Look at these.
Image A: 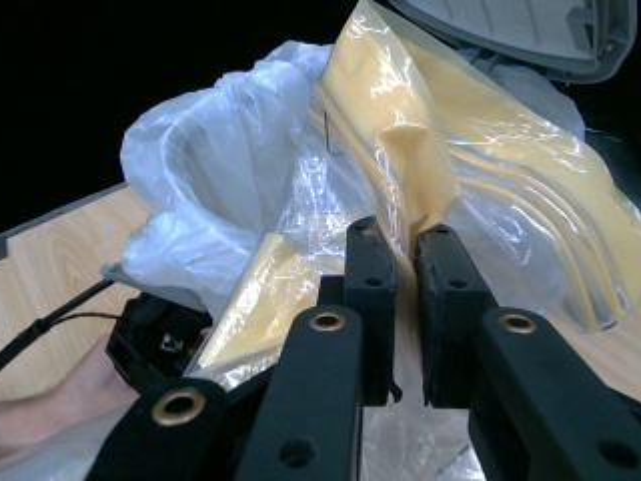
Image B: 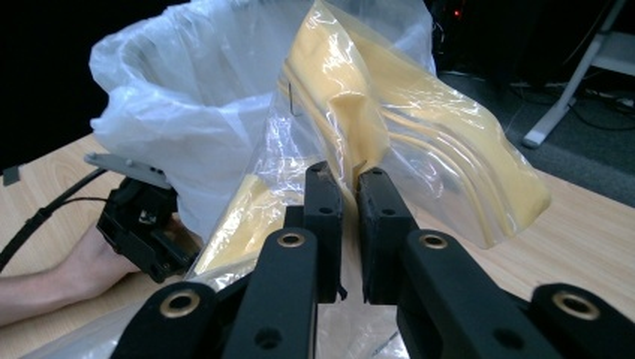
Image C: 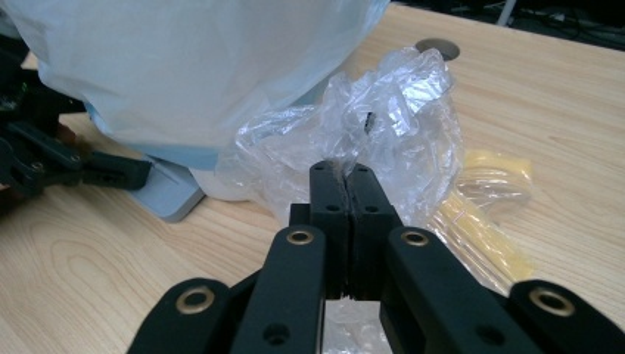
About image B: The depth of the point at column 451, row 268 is 6 centimetres.
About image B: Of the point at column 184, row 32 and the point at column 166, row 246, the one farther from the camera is the point at column 166, row 246.
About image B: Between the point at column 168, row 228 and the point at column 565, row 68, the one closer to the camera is the point at column 168, row 228.
